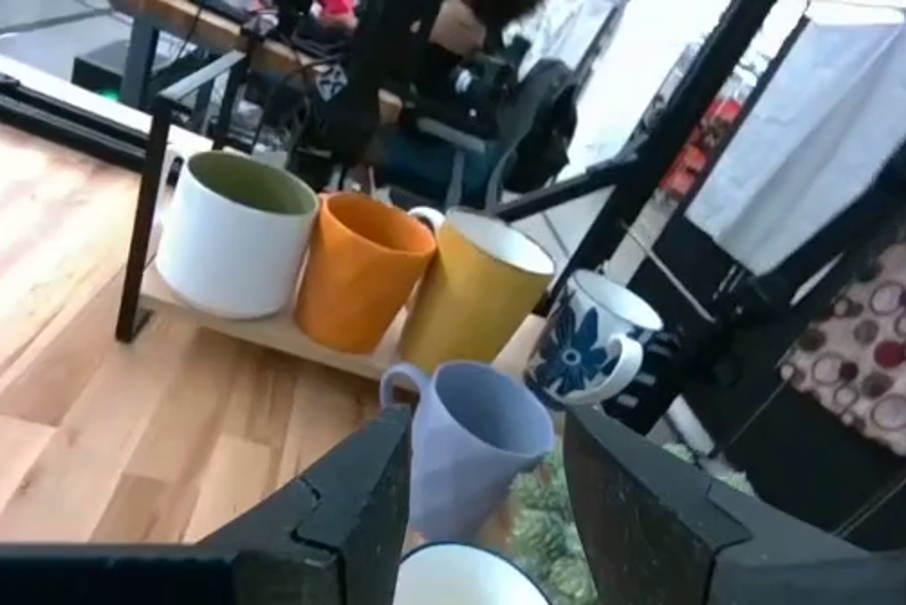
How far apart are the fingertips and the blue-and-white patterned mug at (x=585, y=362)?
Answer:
Distance from the claw tips to the blue-and-white patterned mug at (x=585, y=362) is estimated at 0.385 meters.
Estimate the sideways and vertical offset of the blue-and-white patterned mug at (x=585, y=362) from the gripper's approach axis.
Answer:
The sideways and vertical offset from the gripper's axis to the blue-and-white patterned mug at (x=585, y=362) is 0.106 meters to the right and 0.132 meters down.
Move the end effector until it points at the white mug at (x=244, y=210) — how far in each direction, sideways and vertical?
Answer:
Before approaching the white mug at (x=244, y=210), the arm must first move 0.137 meters to the left and 0.000 meters up.
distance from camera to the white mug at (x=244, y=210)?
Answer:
Measured from the camera, the white mug at (x=244, y=210) is 0.371 meters away.
